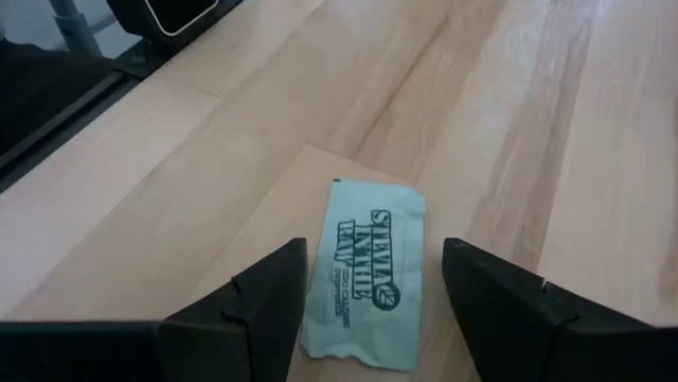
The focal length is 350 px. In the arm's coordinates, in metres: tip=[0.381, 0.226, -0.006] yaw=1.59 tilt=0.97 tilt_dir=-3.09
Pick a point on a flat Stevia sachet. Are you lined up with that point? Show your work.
Flat Stevia sachet: pixel (366, 275)
Spot straight below the gripper: (373, 255)
Offset right in the picture ≈ -0.003 m
Offset up in the picture ≈ -0.006 m
Picture right, in the arm's axes = (cos(yaw), sin(yaw)) = (cos(1.59), sin(1.59)) = (-0.019, 1.000)
Picture up, in the arm's axes = (-sin(yaw), cos(yaw)) = (-1.000, -0.019)
Move = offset right * picture right + offset up * picture up = -0.003 * (-0.019, 1.000) + (-0.006) * (-1.000, -0.019) = (0.006, -0.003) m
Goal = tip + move = (0.381, 0.226) + (0.006, -0.003) = (0.387, 0.223) m
Distance to move = sqrt(0.006^2 + (-0.003)^2) = 0.007 m
Lined up (within 0.02 m)? 0.007 < 0.02, so yes
